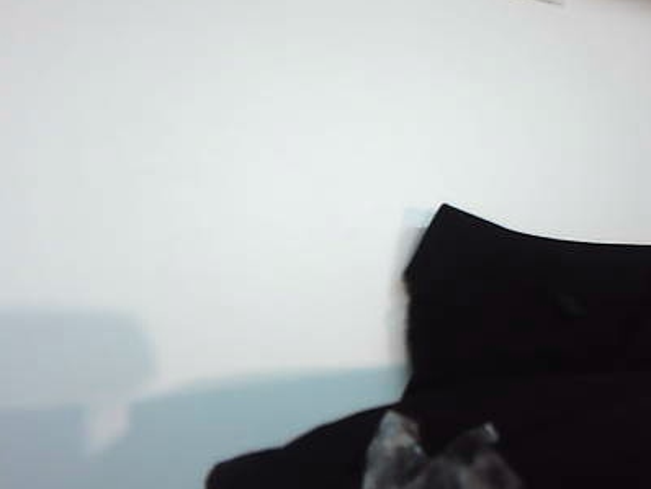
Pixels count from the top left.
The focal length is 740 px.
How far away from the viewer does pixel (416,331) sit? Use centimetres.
32.1 centimetres
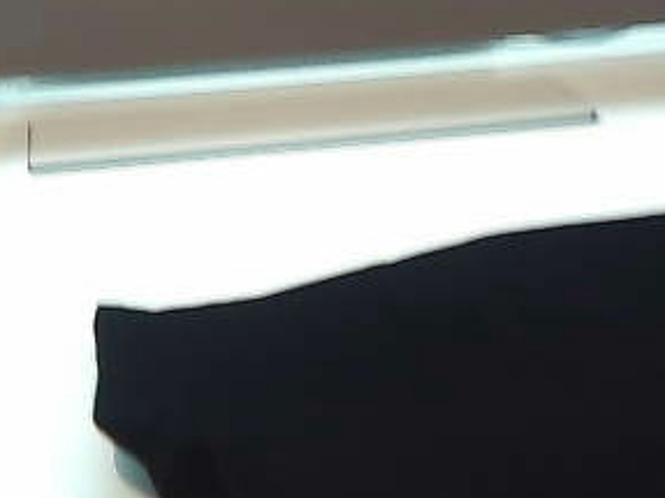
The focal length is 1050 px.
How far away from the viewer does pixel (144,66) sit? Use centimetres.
74.3 centimetres
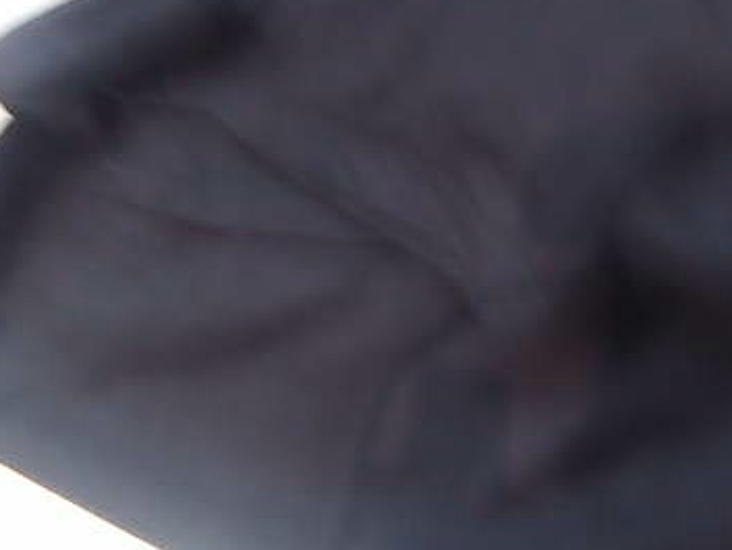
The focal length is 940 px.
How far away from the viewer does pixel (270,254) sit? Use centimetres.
33.5 centimetres
